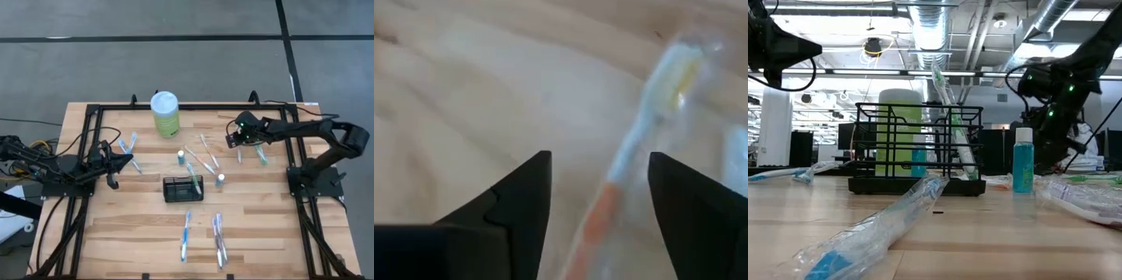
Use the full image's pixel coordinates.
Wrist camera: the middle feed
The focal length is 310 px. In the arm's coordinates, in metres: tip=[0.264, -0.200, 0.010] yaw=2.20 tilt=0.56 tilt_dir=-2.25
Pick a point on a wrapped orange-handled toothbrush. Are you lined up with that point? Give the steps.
Wrapped orange-handled toothbrush: at (647, 120)
Going straight down, the gripper lands at: (604, 164)
Gap right in the picture ≈ 0.019 m
Gap up in the picture ≈ 0.018 m
Picture right, in the arm's axes = (cos(yaw), sin(yaw)) = (cos(2.20), sin(2.20)) = (-0.589, 0.808)
Picture up, in the arm's axes = (-sin(yaw), cos(yaw)) = (-0.808, -0.589)
Move = gap right × picture right + gap up × picture up = 0.019 × (-0.589, 0.808) + 0.018 × (-0.808, -0.589) = (-0.026, 0.005) m
New position = tip + move = (0.264, -0.200) + (-0.026, 0.005) = (0.238, -0.195) m
Distance to move = √((-0.026)² + 0.005²) = 0.026 m
Lined up (within 0.02 m)? 0.026 ≥ 0.02, so no
